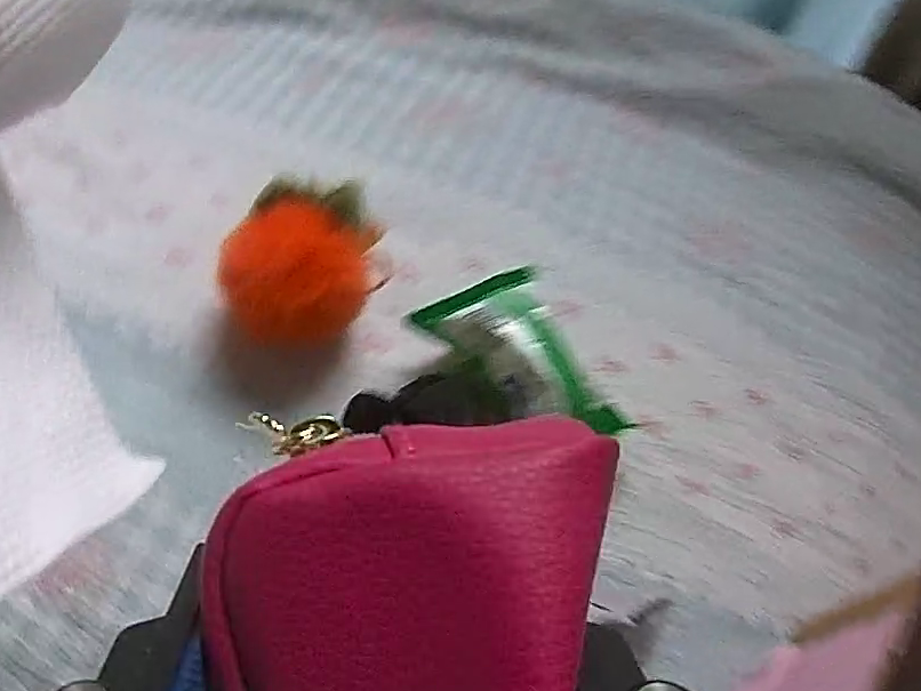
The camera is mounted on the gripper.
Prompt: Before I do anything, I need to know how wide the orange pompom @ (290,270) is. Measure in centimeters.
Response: Approximately 7.1 centimeters.

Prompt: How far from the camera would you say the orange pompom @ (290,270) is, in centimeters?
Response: It's about 30.8 centimeters away.

